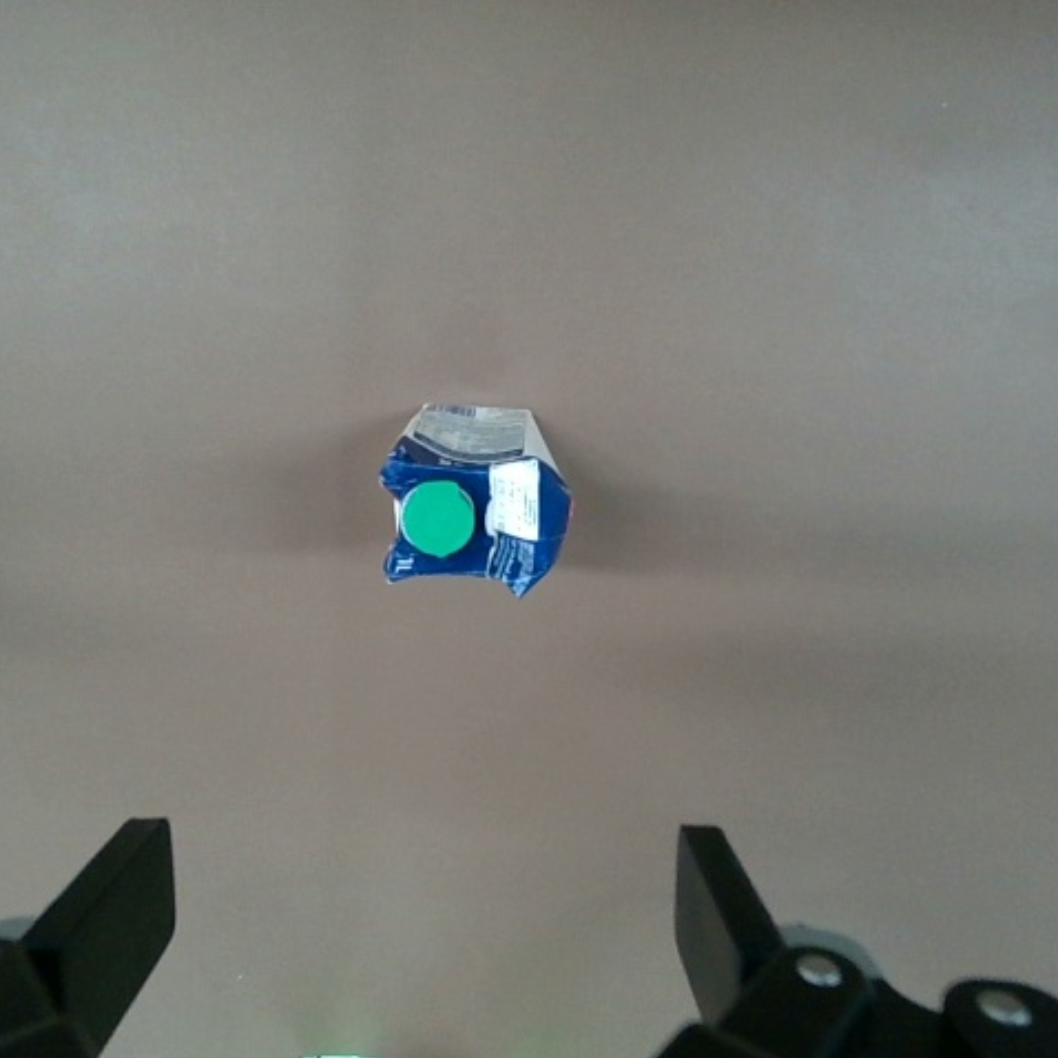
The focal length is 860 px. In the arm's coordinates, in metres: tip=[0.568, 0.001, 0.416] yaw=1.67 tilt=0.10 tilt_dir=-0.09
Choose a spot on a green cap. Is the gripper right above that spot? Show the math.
Green cap: at (437, 510)
Going straight down, the gripper lands at: (469, 563)
Offset right in the picture: about -0.014 m
Offset up in the picture: about 0.025 m
Picture right, in the arm's axes = (cos(yaw), sin(yaw)) = (cos(1.67), sin(1.67)) = (-0.099, 0.995)
Picture up, in the arm's axes = (-sin(yaw), cos(yaw)) = (-0.995, -0.099)
Move = offset right * picture right + offset up * picture up = -0.014 * (-0.099, 0.995) + 0.025 * (-0.995, -0.099) = (-0.023, -0.016) m
Goal = tip + move = (0.568, 0.001) + (-0.023, -0.016) = (0.545, -0.015) m
Length of the move = sqrt((-0.023)^2 + (-0.016)^2) = 0.028 m
Lined up (within 0.02 m)? 0.028 >= 0.02, so no
